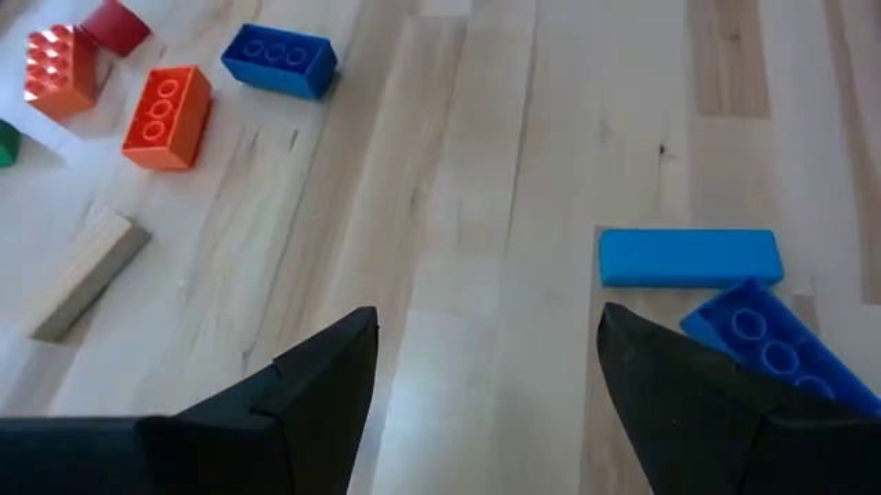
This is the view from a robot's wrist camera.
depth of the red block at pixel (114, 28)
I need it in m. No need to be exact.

Estimated at 0.32 meters.

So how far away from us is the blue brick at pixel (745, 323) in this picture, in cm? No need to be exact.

It's about 18 centimeters away.

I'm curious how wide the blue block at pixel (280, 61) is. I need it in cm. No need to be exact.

I'd estimate 4 centimeters.

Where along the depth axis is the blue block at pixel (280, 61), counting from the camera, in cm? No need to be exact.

Estimated at 28 centimeters.

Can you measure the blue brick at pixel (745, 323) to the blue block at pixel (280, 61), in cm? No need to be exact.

Estimated: 29 centimeters.

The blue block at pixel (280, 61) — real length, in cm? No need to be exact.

It comes to about 7 centimeters.

